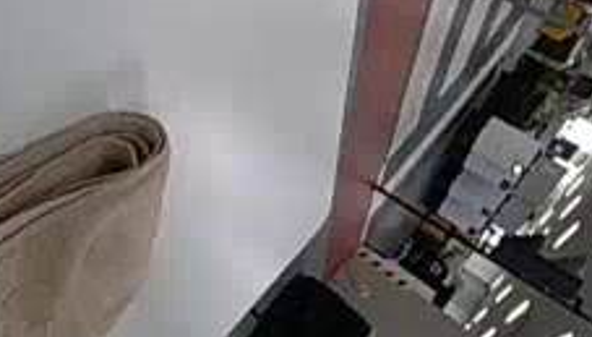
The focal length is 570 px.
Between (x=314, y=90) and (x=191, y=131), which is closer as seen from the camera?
(x=191, y=131)

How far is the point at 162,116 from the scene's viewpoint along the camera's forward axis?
0.395 metres

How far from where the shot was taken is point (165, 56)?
358 millimetres

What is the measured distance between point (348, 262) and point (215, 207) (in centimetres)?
590.7

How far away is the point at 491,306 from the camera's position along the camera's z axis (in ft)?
25.776

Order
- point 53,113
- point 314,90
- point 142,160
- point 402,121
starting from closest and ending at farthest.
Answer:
point 53,113 < point 142,160 < point 314,90 < point 402,121

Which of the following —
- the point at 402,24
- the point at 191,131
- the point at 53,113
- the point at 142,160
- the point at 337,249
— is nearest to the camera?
the point at 53,113

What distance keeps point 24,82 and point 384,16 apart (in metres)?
3.042

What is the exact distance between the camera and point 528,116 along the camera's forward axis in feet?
25.640

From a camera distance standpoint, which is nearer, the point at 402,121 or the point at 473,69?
the point at 402,121

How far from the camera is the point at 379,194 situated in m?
5.810

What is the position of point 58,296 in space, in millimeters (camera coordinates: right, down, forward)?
(-142, 77, 325)

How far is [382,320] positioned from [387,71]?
303.2 cm

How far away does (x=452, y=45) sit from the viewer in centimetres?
471.2

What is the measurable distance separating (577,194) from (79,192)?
8.104 m

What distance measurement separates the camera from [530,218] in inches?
307.36

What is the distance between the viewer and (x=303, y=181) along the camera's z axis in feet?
2.540

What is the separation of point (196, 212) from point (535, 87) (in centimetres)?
801.3

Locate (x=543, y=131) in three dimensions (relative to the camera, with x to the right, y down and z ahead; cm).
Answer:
(310.5, -48.6, 777.4)

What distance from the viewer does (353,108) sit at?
3.599m

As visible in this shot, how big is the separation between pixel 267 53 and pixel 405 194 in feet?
21.670

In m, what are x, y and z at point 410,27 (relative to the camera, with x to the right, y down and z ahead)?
(0.691, -0.871, 3.584)
